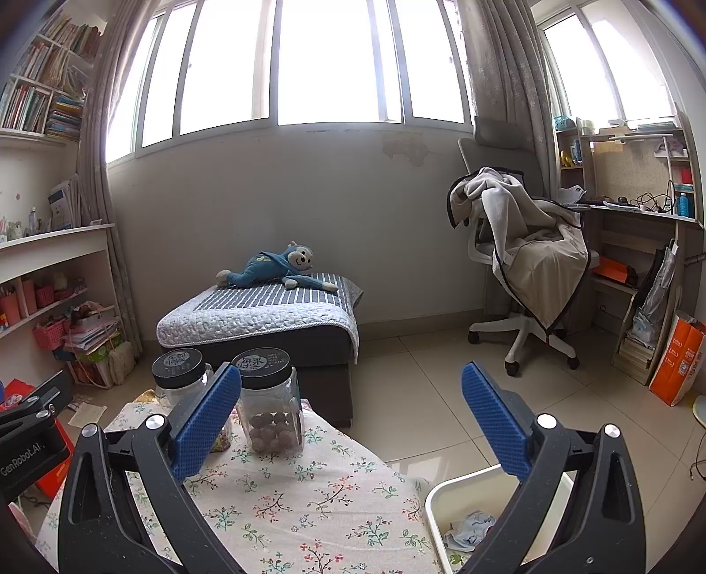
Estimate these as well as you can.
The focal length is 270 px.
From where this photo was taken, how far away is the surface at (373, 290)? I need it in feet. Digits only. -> 4
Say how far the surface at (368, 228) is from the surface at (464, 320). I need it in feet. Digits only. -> 2
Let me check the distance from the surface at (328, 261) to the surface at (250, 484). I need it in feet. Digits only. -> 3
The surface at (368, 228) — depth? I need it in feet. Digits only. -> 4
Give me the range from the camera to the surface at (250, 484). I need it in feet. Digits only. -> 1
